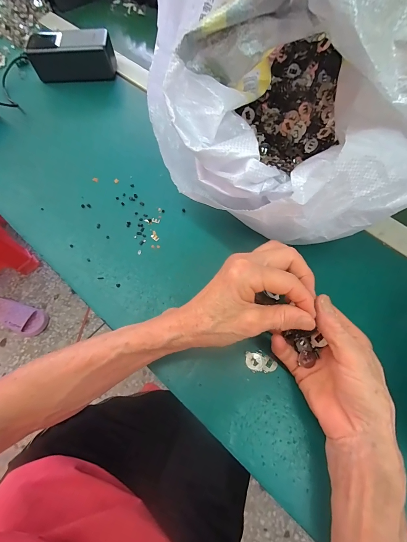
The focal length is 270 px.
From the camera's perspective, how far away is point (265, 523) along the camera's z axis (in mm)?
813

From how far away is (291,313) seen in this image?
0.740 ft

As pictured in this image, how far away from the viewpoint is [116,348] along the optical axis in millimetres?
243

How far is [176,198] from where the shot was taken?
0.365m

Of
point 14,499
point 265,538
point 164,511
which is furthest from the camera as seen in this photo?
point 265,538

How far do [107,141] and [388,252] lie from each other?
42.8 centimetres

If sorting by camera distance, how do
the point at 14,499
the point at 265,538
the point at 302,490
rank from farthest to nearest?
the point at 265,538 > the point at 14,499 > the point at 302,490

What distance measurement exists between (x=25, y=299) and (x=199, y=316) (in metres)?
1.151

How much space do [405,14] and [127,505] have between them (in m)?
0.523

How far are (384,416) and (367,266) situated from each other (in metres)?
0.190

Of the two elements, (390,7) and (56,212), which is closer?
(390,7)

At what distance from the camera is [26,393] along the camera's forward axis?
0.245 meters

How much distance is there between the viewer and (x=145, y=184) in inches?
14.89

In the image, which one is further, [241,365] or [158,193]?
[158,193]

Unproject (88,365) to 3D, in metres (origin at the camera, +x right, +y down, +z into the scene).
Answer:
(-0.106, 0.087, 0.248)

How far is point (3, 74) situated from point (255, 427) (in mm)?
678

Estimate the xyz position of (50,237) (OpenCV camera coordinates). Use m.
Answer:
(-0.194, -0.042, 0.344)

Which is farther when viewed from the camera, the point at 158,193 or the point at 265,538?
the point at 265,538

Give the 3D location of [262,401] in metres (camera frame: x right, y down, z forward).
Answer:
(0.059, 0.131, 0.269)

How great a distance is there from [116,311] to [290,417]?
0.212m

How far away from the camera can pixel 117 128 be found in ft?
1.433

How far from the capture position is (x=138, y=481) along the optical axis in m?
0.384

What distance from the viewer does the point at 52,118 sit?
0.444 m
